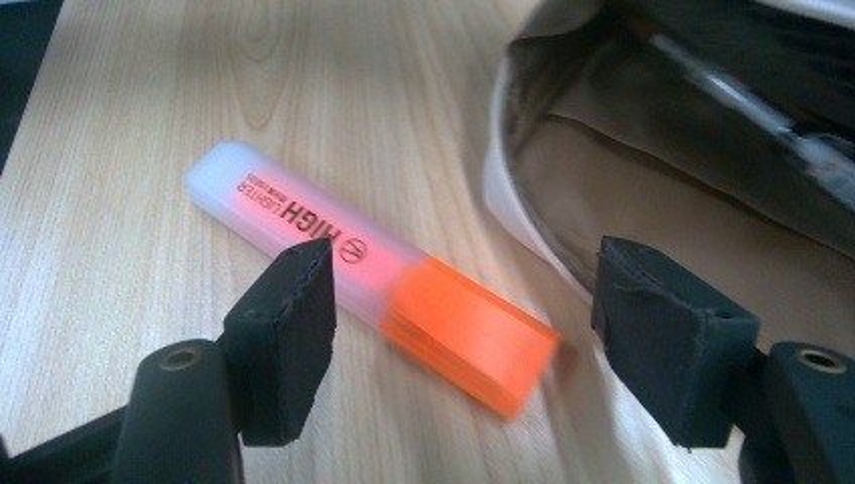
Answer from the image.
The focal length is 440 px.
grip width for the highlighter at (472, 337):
2.3 cm
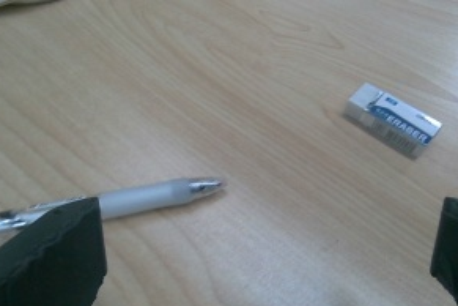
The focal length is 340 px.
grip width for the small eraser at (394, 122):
2.1 cm
